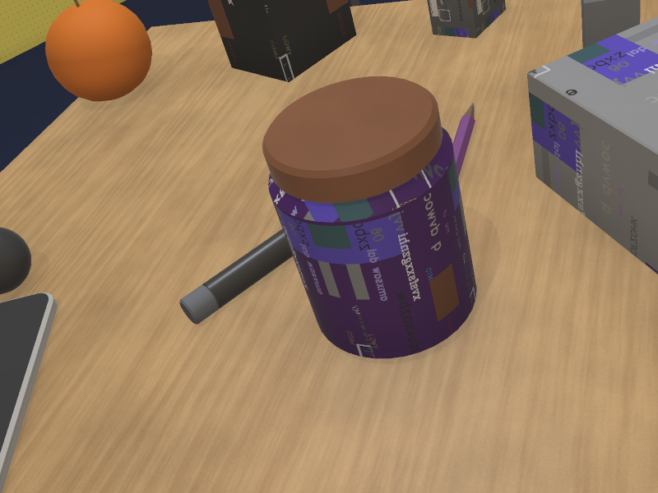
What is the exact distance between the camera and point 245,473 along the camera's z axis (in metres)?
0.301

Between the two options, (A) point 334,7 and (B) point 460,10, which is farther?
(A) point 334,7

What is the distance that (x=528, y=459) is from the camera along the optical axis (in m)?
0.274

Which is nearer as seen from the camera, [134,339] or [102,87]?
[134,339]

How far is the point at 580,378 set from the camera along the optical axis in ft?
0.970

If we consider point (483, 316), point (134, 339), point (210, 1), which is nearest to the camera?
point (483, 316)

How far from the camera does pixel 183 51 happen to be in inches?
25.87

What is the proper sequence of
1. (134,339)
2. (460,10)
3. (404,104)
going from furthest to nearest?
(460,10) → (134,339) → (404,104)

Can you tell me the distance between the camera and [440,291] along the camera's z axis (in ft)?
0.998

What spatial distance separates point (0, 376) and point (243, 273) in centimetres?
13.1

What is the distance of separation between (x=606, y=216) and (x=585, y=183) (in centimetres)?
1.9

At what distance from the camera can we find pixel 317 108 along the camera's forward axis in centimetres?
30.1

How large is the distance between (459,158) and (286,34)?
7.64 inches

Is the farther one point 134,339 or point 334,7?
point 334,7

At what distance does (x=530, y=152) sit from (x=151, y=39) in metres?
0.422

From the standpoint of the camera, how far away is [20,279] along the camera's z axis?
1.409 feet

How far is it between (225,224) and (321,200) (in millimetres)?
174

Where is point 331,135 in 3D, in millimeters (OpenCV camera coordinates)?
(1, -42, 283)

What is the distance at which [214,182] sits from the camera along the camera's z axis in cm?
47.6

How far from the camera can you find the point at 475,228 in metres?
0.380

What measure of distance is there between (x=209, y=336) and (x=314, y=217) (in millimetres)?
119

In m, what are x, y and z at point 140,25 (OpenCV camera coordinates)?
(-0.150, -0.176, 0.590)

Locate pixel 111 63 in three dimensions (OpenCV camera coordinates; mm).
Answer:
(-167, -140, 568)
